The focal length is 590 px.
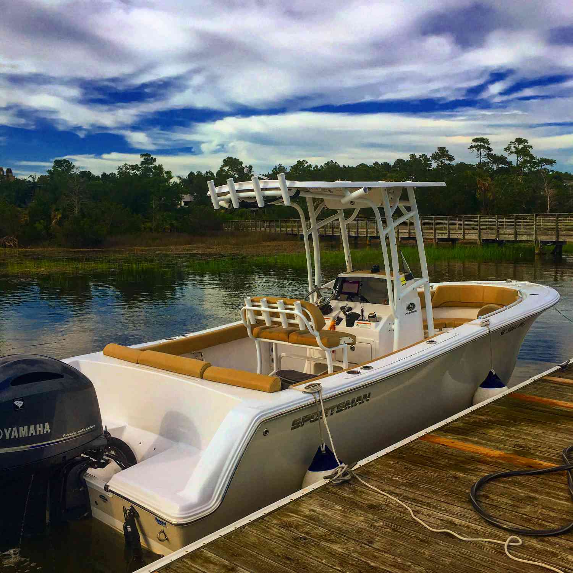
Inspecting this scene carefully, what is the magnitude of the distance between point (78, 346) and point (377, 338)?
8.10m

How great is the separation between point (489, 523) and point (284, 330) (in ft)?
8.50

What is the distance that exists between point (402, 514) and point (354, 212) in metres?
3.85

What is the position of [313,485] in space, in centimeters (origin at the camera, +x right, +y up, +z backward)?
(17, -127, -379)

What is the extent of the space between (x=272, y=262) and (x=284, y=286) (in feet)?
32.2

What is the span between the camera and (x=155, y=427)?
4.44m

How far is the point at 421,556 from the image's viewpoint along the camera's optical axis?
3.00 meters

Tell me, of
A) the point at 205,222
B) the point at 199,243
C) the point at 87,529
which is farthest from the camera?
the point at 205,222

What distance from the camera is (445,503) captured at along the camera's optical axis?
11.6ft

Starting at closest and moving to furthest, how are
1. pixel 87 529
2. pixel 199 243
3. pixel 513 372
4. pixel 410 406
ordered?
pixel 87 529, pixel 410 406, pixel 513 372, pixel 199 243

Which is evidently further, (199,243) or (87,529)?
(199,243)

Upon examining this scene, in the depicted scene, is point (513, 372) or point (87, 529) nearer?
point (87, 529)

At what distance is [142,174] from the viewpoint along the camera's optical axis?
253 ft

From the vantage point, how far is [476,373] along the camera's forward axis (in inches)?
244

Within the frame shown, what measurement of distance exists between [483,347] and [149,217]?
2285 inches

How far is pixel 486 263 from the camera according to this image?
27.7 m

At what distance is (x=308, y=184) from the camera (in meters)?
4.80

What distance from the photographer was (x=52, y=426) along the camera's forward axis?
11.6 ft

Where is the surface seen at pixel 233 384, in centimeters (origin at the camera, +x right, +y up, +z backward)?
(-38, -70, -422)

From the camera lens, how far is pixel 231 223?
58.1 meters

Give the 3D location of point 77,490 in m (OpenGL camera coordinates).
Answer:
(-1.31, -1.28, -3.71)

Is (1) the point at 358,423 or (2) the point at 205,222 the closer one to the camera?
(1) the point at 358,423

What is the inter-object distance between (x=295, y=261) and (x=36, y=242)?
92.8 ft
